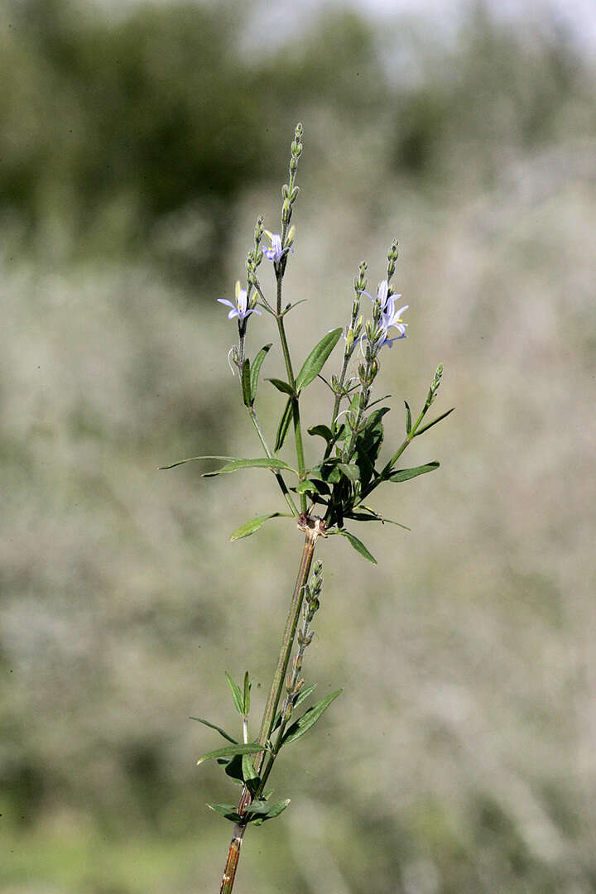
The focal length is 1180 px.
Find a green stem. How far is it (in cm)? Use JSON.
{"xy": [287, 643], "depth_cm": 46.8}
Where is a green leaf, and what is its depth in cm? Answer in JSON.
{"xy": [250, 465], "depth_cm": 49.6}
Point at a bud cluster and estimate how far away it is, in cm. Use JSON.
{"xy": [291, 187], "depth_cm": 48.8}
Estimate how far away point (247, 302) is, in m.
0.508
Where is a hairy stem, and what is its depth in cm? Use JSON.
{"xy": [293, 386], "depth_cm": 48.8}
